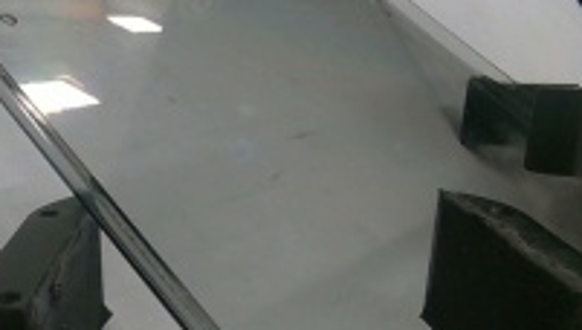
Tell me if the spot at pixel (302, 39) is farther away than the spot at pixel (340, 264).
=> yes
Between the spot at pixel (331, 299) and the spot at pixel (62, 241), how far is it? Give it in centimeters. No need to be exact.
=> 8
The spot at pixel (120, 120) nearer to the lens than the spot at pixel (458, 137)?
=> yes
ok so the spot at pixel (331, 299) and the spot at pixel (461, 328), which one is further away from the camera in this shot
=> spot at pixel (331, 299)
